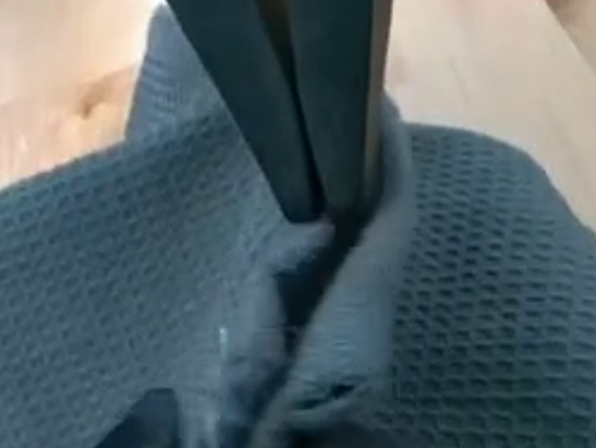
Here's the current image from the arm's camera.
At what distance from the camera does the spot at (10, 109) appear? Approximately 35.5 centimetres
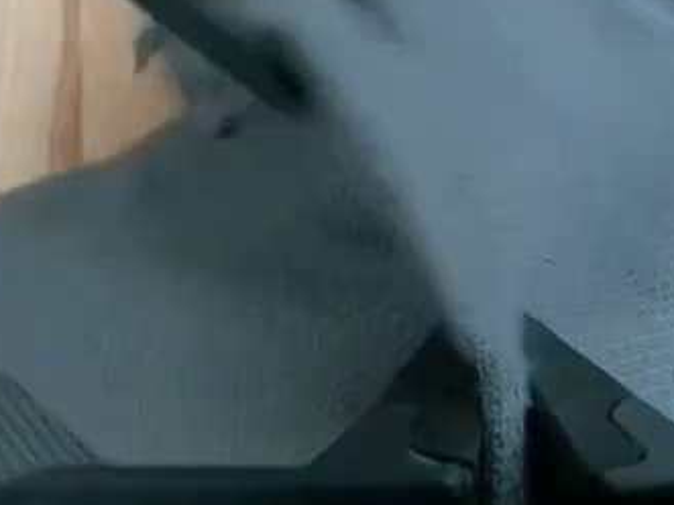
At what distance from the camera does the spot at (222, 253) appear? Approximately 21.1 centimetres
